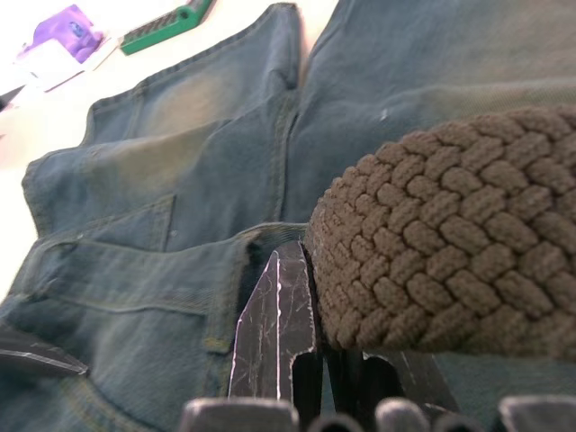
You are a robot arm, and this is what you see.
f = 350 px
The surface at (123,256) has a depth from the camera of 231 mm.
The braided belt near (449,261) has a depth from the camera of 52 mm.
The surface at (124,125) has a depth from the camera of 348 mm.
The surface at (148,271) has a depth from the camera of 209 mm.
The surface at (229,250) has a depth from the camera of 174 mm.
